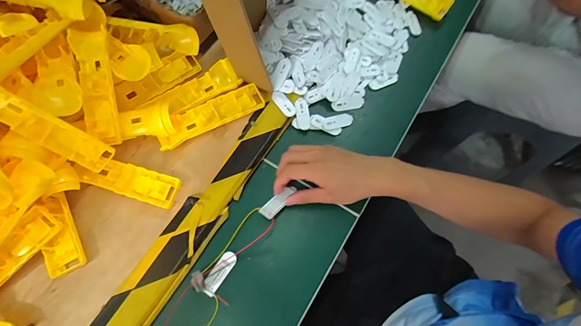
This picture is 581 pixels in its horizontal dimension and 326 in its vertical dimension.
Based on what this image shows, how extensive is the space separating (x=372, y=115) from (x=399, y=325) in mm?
318

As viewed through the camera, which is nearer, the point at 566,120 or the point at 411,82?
the point at 411,82

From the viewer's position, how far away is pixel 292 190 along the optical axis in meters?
0.42

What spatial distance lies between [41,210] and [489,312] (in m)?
0.61

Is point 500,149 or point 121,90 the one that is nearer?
point 121,90

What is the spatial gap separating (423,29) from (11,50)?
0.59 meters

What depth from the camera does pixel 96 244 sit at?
0.40 metres

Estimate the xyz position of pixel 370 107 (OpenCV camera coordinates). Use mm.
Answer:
(124, -86, 468)

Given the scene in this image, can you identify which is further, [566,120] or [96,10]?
[566,120]

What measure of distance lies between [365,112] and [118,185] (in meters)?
0.37

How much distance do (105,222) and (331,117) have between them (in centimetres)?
35.0

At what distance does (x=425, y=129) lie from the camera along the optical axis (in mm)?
1074

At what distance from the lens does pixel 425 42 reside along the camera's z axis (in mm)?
494

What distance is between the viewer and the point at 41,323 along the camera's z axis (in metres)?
0.37

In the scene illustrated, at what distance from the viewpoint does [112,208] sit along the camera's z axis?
0.41 meters

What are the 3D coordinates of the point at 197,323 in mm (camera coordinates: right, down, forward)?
(-115, 198, 375)

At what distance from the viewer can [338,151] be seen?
40.9cm

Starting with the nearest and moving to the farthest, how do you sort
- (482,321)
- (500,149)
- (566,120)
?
(482,321) < (566,120) < (500,149)

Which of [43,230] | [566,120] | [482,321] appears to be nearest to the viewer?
[43,230]

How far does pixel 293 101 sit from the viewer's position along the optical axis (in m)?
0.47

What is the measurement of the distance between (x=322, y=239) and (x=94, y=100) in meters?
0.37

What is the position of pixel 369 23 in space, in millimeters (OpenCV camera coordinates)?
(133, -234, 509)

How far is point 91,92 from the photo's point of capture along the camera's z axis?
414mm
